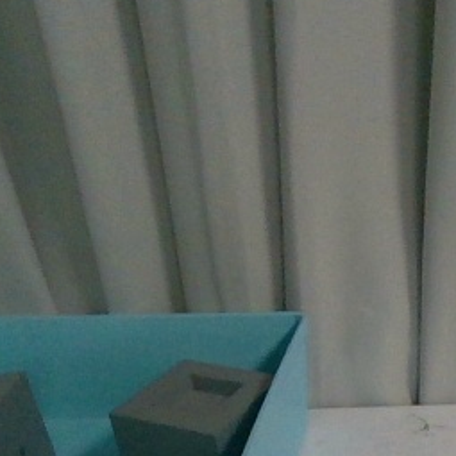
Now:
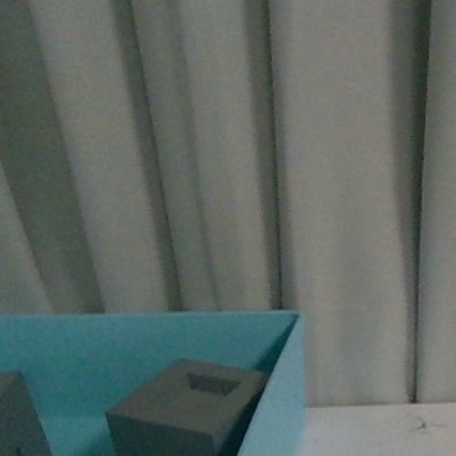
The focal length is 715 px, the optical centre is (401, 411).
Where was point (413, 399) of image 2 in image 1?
[416, 401]
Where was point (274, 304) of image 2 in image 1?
[277, 306]
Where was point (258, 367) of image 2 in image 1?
[261, 368]
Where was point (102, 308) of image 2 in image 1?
[106, 308]
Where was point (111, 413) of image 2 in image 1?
[115, 415]
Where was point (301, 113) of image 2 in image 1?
[305, 116]
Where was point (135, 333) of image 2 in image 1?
[138, 334]
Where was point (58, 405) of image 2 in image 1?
[61, 405]
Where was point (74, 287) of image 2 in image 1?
[78, 288]
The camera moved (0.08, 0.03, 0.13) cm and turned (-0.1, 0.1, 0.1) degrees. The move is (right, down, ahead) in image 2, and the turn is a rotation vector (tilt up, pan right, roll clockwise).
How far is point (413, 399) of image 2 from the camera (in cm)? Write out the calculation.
Match in image 1: (416, 401)
Lens distortion: small
Corrected for the turn = (416, 401) rotated by (0.1, -0.1, -0.1) degrees = (415, 400)
Shift in x = 415 − 413 = 2 px, too small to triangulate
Estimated depth ≈ 67.5 cm
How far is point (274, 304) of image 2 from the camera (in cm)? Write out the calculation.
Match in image 1: (277, 306)
Lens distortion: small
Corrected for the turn = (277, 306) rotated by (0.1, -0.1, -0.1) degrees = (275, 305)
Shift in x = 275 − 274 = 1 px, too small to triangulate
Estimated depth ≈ 60.8 cm
